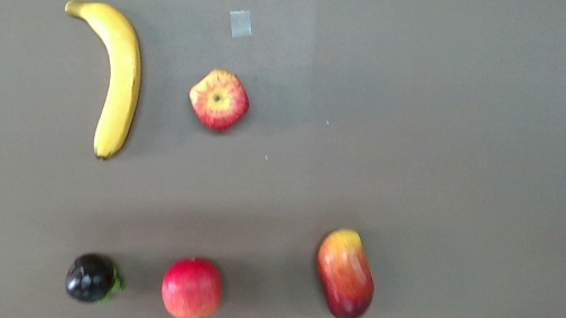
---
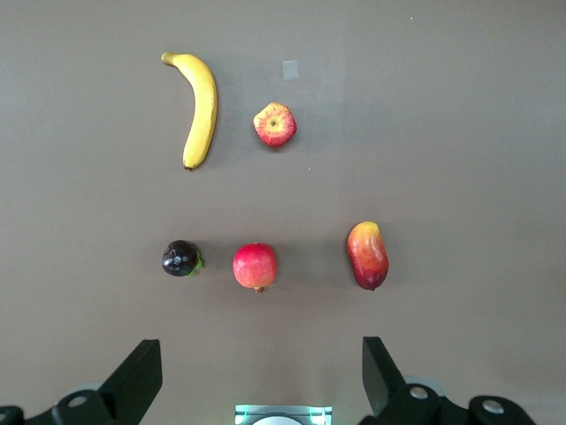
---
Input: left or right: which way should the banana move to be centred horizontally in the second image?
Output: right
